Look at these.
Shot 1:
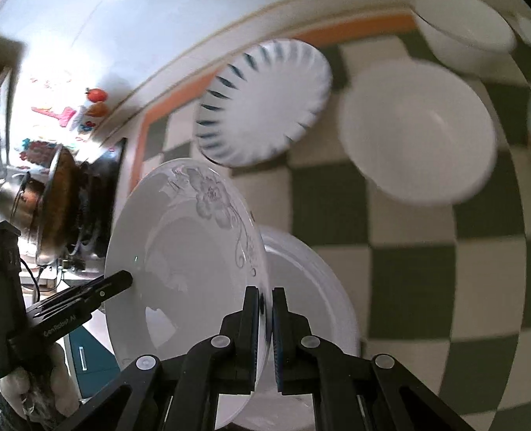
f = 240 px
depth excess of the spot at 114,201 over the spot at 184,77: 6 cm
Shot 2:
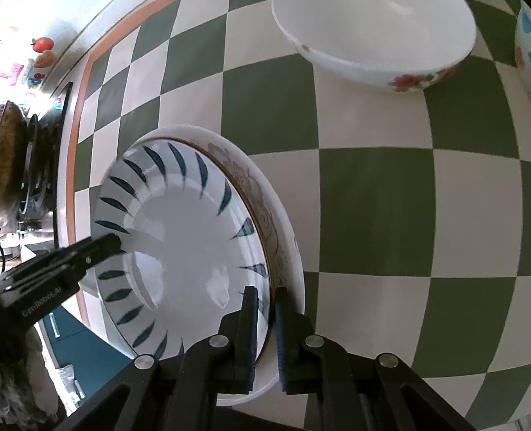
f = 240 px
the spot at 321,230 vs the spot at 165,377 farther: the spot at 321,230
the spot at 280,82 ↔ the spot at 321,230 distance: 11 cm
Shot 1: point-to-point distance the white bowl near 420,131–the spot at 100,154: 73 cm
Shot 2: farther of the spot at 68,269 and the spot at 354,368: the spot at 68,269
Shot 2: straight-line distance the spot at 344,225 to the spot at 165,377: 12 cm
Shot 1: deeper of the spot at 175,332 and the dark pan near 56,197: the dark pan near 56,197
